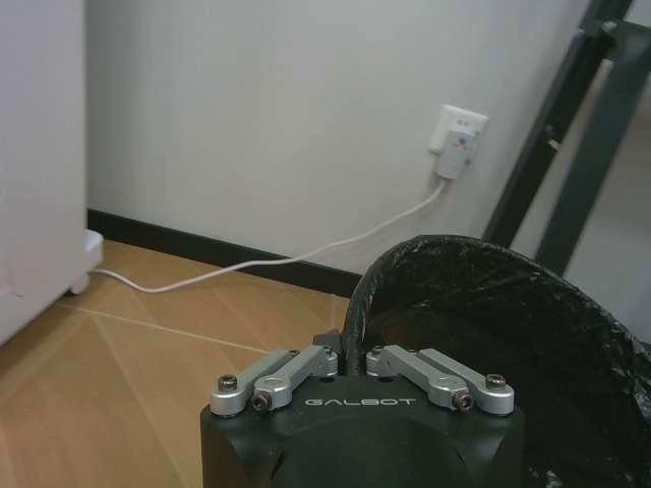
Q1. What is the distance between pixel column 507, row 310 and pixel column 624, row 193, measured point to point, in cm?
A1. Looks like 66.3 centimetres.

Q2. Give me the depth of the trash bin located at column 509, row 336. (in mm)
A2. It's about 300 millimetres away.

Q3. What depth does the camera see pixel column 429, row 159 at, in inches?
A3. I'd say 29.6 inches.

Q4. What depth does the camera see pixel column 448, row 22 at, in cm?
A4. Roughly 65.6 centimetres.

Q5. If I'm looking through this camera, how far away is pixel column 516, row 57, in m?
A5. Approximately 0.673 metres.

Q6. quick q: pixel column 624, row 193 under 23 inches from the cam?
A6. no

